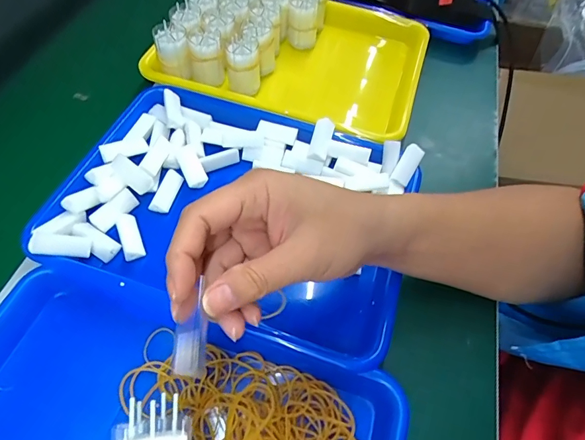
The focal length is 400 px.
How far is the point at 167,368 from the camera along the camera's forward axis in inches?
12.70

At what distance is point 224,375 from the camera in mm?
326

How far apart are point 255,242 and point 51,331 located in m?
0.197

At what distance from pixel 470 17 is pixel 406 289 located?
1.493ft

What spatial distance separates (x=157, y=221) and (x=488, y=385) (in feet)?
1.125

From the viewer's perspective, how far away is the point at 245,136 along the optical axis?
1.465 ft

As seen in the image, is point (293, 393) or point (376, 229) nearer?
point (376, 229)

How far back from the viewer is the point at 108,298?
341 mm

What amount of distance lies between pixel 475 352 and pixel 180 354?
10.13 inches

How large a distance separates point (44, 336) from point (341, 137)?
1.120 ft

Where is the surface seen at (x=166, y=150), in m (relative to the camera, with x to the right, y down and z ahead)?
(-0.132, -0.073, 0.423)

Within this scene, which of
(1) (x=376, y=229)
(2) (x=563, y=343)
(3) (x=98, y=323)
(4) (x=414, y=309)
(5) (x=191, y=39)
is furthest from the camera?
(5) (x=191, y=39)

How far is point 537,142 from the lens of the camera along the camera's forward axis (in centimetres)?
73.8

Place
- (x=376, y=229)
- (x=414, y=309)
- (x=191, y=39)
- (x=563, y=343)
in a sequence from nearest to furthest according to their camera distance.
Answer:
(x=376, y=229) < (x=563, y=343) < (x=414, y=309) < (x=191, y=39)

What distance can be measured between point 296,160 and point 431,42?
29.8 centimetres

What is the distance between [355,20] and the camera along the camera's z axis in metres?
0.593

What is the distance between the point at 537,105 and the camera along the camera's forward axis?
667mm

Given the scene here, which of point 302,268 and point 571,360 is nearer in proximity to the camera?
point 302,268

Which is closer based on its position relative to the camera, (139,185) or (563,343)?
(563,343)

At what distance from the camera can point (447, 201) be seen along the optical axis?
0.319 m

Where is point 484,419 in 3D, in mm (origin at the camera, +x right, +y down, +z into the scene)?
(168, 175, 353)

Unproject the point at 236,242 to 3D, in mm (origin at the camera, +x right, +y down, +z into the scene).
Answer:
(-38, 15, 275)

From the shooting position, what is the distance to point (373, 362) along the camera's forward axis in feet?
1.050
